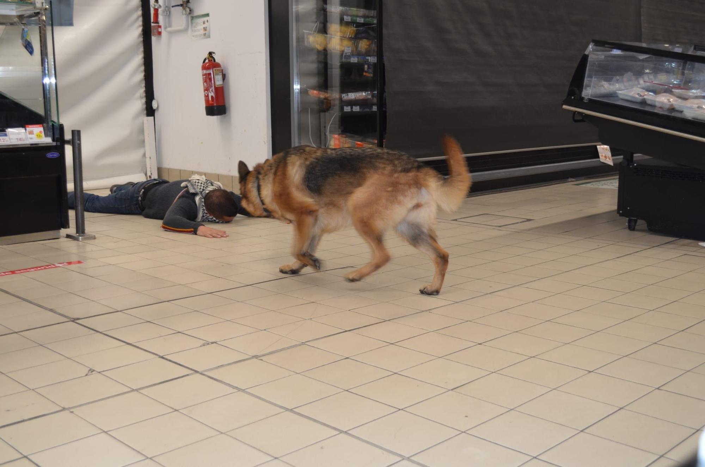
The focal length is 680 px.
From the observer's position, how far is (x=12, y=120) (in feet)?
21.0

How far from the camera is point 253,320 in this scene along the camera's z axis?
4.21 meters

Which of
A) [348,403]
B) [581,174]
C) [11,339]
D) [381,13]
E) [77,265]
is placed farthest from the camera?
[581,174]

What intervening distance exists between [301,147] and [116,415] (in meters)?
2.79

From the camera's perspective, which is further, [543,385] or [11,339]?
[11,339]

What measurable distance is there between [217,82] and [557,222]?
4.56 m

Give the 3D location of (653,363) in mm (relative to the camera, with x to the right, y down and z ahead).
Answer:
(1534, 661, 3480)

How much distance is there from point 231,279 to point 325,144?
3814 millimetres

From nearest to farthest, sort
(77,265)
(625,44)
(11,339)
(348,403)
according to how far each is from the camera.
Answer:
(348,403), (11,339), (77,265), (625,44)

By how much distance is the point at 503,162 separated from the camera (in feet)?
34.1

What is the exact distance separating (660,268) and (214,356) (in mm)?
3786

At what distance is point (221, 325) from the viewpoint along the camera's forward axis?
4.12 m

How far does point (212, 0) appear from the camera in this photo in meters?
8.91

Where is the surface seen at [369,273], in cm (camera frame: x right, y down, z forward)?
(12, 28, 484)

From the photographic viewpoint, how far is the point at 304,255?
5.08 metres

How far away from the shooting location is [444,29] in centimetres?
916

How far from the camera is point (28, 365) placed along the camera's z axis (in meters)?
3.48

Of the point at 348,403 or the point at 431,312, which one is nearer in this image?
the point at 348,403

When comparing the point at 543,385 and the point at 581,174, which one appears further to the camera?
the point at 581,174

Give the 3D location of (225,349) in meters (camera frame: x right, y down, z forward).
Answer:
(-0.69, 0.63, 3.71)

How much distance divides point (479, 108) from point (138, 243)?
5.44 metres

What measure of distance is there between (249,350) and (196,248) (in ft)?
9.33

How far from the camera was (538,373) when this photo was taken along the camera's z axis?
132 inches
